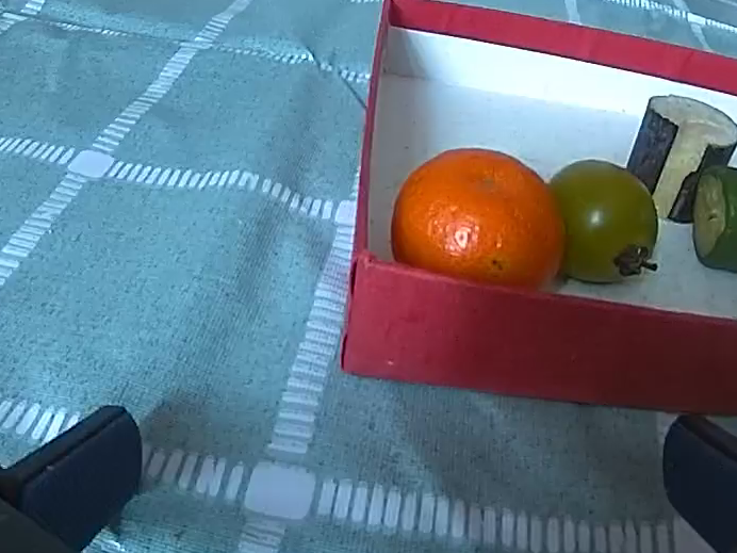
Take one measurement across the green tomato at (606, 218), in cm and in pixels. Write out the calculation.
Real size ~ 3.4 cm
Edge pixels: (597, 160), (616, 282)
Size in the image = sqrt((616 - 597)**2 + (282 - 160)**2) = 123 px
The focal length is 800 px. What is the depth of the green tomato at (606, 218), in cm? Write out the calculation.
Depth = focal length * real size / size in the image = 800 * 3.4 / 123 = 22.1 cm
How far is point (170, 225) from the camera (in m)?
0.220
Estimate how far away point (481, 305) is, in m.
0.167
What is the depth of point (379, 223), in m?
0.233
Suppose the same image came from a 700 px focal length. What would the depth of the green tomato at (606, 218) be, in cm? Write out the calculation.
Depth = focal length * real size / size in the image = 700 * 3.4 / 123 = 19.3 cm
